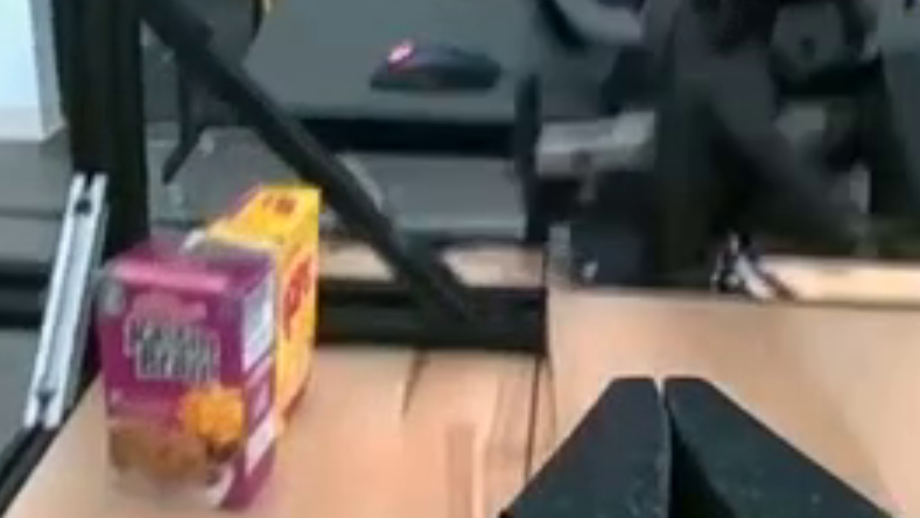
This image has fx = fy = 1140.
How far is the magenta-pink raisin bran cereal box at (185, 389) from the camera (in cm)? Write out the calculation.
True size ≈ 12.9 cm
Edge pixels: (185, 239), (185, 495)
Apparent size = 495 - 239 = 256 px
Depth = focal length × true size / apparent size = 1140 × 12.9 / 256 = 57.4 cm
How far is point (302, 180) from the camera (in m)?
0.71
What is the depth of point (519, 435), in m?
0.66
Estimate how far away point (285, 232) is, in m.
0.60
